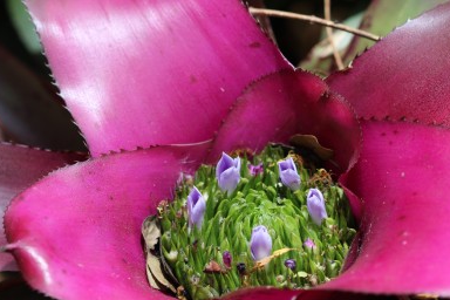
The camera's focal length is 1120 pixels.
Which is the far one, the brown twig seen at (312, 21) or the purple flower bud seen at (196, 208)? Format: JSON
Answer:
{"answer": "brown twig"}
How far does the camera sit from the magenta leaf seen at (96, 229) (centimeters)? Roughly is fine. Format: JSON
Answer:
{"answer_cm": 31}
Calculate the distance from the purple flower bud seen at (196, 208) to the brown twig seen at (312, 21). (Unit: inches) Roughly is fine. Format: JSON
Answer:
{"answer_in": 4}
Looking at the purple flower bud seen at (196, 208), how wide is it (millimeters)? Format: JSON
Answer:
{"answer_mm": 5}
